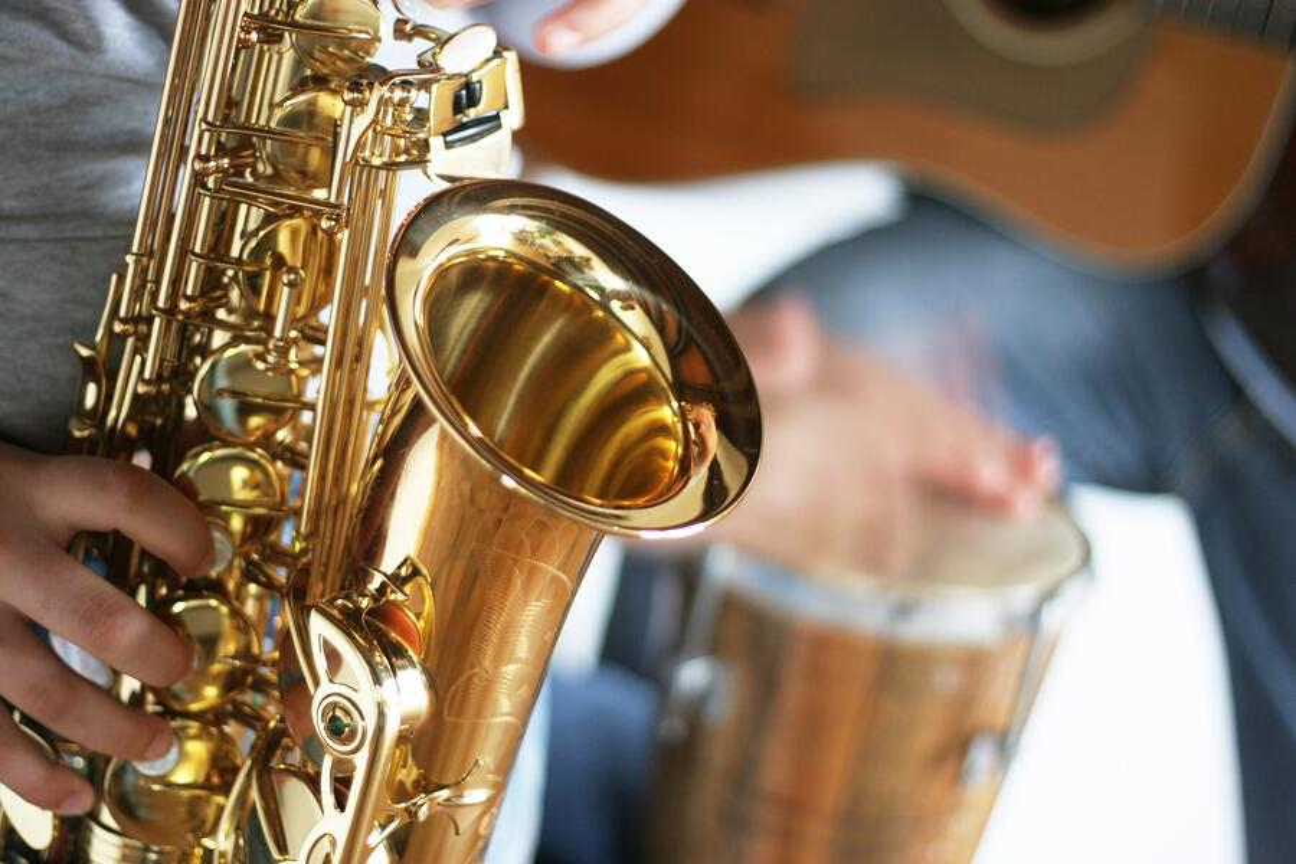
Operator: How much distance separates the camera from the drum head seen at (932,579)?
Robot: Depth: 100.1 centimeters.
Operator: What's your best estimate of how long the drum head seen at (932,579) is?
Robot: 18.5 centimeters, roughly.
